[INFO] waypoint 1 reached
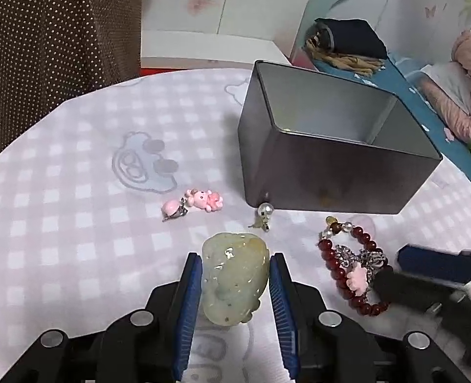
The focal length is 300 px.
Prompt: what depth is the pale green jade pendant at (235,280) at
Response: around 0.122 m

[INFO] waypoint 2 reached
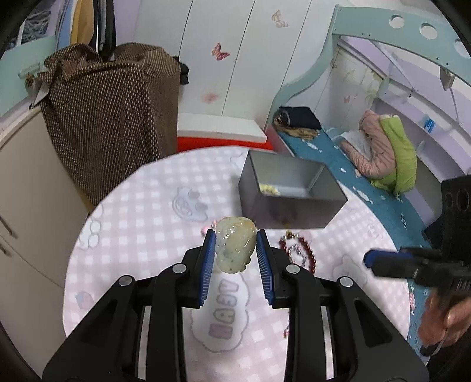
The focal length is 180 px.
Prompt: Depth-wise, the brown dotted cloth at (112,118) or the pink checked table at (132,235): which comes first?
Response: the pink checked table

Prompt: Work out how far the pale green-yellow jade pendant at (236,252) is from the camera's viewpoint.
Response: around 0.117 m

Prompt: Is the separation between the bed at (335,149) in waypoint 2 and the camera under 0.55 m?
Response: no

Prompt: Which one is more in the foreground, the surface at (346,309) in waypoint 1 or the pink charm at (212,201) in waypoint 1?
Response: the surface at (346,309) in waypoint 1

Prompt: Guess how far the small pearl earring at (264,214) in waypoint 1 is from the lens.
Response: around 0.201 m

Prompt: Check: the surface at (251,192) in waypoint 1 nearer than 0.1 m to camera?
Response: no

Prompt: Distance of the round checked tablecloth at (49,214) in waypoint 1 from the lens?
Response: around 0.172 m

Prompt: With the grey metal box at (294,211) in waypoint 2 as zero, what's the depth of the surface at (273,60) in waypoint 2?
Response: around 0.828 m

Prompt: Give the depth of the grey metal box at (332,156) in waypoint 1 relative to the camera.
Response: around 0.178 m

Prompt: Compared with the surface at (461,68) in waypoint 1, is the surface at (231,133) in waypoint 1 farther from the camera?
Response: no

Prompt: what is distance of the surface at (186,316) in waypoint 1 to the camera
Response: around 0.084 m

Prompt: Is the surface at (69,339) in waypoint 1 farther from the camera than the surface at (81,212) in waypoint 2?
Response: no

